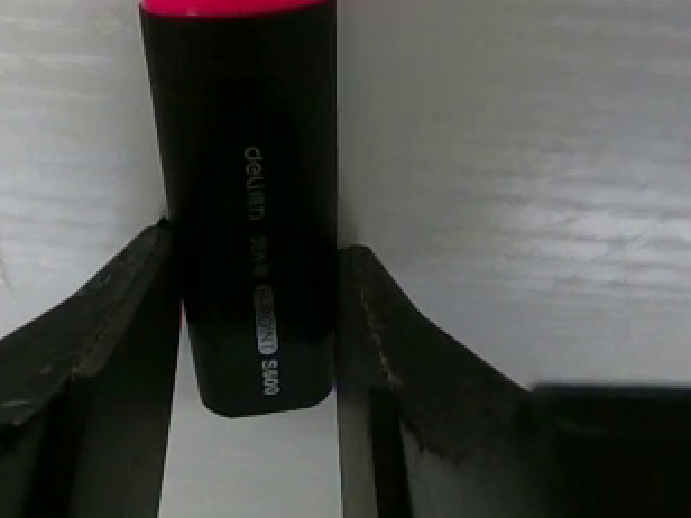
Prompt: Tell me how far into the scene the surface at x=665, y=180 sits, measured from the camera.
Response: approximately 14.6cm

Prompt: Give the depth of the surface at x=39, y=234 relative to the camera.
Response: approximately 14.7cm

Prompt: How much distance separates the camera from the surface at x=366, y=7?
Response: approximately 12.8cm

Prompt: What's the depth to the surface at x=463, y=205?
Response: approximately 14.7cm

Prompt: The surface at x=629, y=288: more than 26cm from the lens or not? Return a boolean.
Response: false

